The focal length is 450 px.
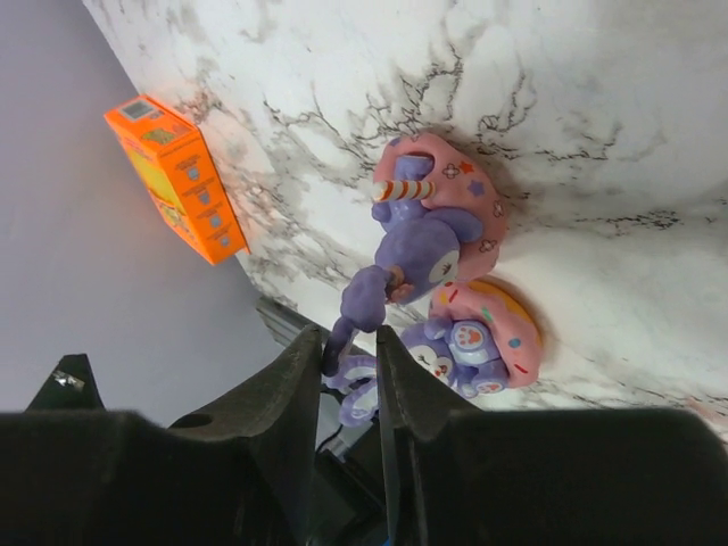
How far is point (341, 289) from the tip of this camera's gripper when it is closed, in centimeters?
20.0

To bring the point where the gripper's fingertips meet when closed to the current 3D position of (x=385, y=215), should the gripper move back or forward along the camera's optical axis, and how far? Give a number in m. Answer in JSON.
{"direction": "forward", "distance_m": 0.026}

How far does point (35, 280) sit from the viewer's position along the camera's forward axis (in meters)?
0.435

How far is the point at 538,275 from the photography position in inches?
7.17

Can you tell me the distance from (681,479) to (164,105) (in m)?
0.447

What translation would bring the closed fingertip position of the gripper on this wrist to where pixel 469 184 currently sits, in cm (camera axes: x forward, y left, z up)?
(0.8, -4.2, 5.1)

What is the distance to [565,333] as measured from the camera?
0.191 meters

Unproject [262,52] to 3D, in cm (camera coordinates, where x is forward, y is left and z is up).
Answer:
(23.1, 5.5, 11.6)

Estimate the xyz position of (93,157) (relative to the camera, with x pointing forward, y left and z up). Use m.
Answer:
(0.442, 0.274, 0.118)

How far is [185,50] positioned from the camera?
0.297m

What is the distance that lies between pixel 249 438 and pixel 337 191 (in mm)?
215

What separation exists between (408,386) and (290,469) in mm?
28

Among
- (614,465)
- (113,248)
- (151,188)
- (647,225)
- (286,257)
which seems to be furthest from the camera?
(113,248)

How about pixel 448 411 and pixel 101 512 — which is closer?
pixel 101 512

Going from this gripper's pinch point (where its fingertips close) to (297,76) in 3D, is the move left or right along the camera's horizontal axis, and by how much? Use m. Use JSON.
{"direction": "left", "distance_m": 0.029}

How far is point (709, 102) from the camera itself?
0.346 feet

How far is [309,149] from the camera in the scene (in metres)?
0.256

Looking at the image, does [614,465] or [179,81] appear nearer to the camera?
[614,465]

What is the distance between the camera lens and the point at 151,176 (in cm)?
40.3

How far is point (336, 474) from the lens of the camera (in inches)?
14.33

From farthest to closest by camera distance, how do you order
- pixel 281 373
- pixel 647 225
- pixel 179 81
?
pixel 179 81
pixel 647 225
pixel 281 373

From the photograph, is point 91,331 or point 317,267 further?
point 91,331

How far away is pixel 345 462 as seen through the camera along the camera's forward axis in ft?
1.255

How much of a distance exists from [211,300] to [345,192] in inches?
14.09

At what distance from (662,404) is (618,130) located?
0.114 meters

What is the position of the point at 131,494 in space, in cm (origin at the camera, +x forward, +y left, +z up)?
(3.6, 1.9, -1.8)

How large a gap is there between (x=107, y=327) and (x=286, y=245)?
0.829ft
